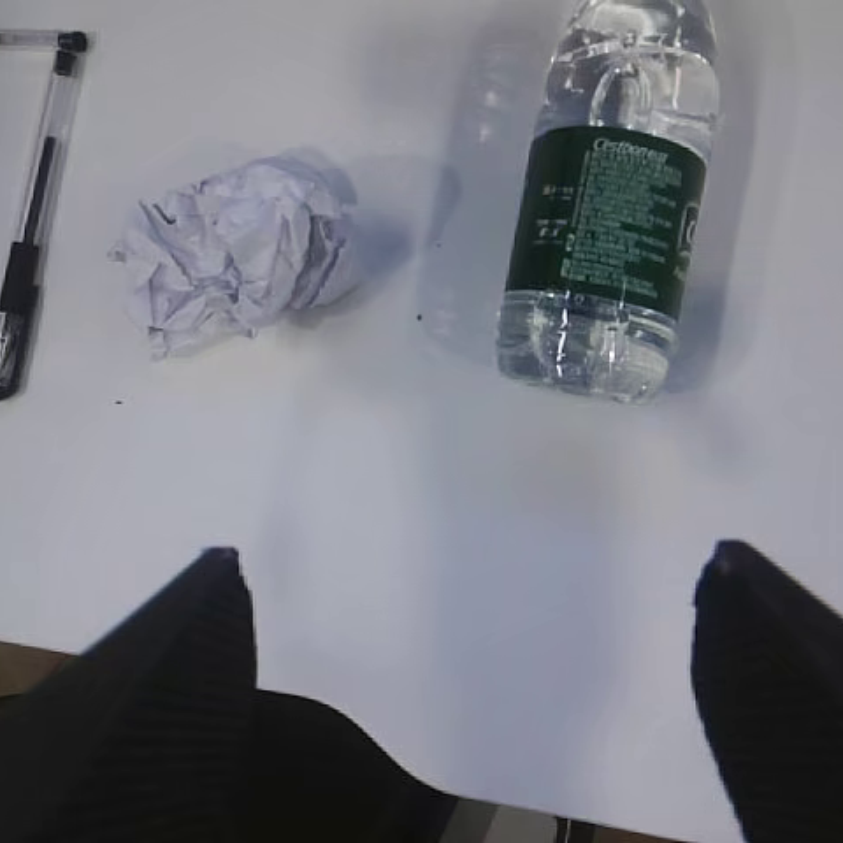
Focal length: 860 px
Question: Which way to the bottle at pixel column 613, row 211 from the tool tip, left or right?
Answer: Right, that's it.

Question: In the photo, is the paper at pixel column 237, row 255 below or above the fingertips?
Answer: The paper at pixel column 237, row 255 appears above the fingertips in the photo.

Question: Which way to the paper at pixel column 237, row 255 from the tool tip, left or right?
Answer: Left, that's it.

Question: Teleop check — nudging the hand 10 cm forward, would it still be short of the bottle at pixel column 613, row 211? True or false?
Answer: true

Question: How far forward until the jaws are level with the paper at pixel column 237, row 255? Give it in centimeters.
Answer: 18.4 cm along the approach axis.

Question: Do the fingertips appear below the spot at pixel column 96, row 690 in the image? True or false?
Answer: False.

